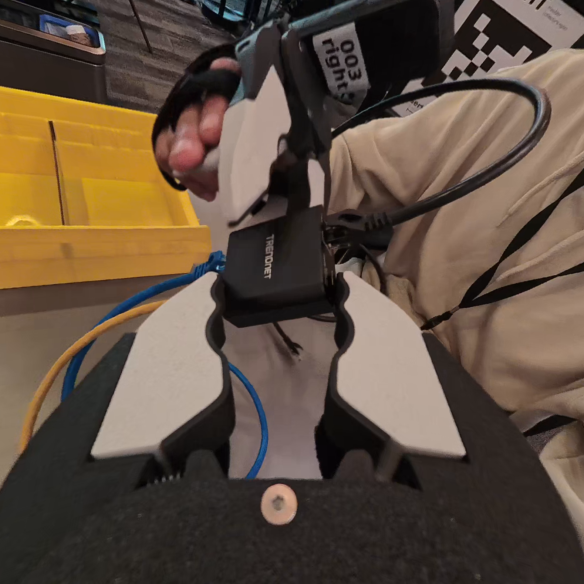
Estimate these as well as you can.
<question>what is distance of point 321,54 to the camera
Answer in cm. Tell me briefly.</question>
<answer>The camera is 19.9 cm from point 321,54.</answer>
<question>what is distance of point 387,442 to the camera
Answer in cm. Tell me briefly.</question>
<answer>The camera is 6.2 cm from point 387,442.</answer>
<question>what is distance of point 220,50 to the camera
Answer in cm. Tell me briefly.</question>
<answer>The camera is 19.1 cm from point 220,50.</answer>
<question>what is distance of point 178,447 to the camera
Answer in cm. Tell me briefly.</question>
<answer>The camera is 6.2 cm from point 178,447.</answer>
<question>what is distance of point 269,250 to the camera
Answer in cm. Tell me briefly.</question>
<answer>The camera is 13.9 cm from point 269,250.</answer>
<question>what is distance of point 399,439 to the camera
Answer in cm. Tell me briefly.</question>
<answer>The camera is 6.3 cm from point 399,439.</answer>
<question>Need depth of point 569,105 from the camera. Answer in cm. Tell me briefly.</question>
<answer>36.1 cm.</answer>
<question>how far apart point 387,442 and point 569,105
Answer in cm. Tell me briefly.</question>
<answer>I'd say 49.2 cm.</answer>
